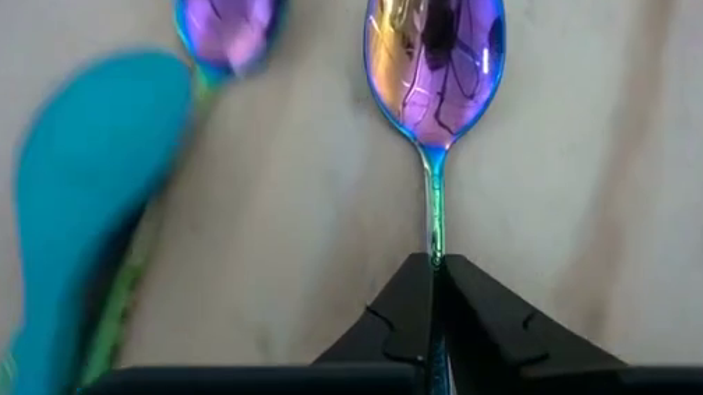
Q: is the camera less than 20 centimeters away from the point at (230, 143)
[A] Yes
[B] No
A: A
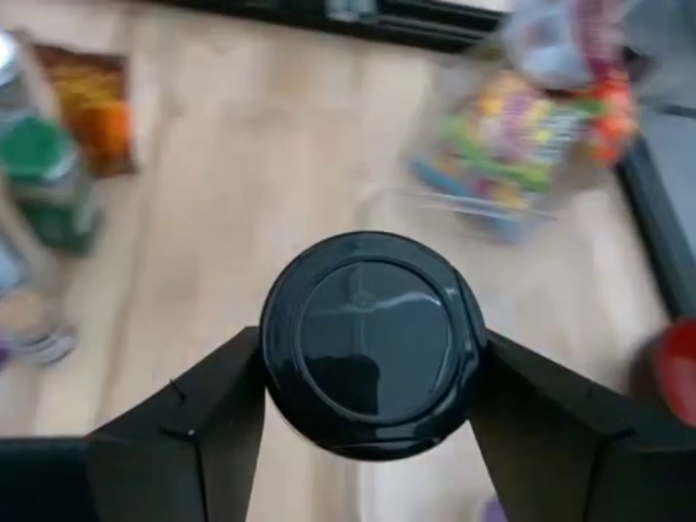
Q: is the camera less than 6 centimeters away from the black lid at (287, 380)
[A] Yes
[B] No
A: B
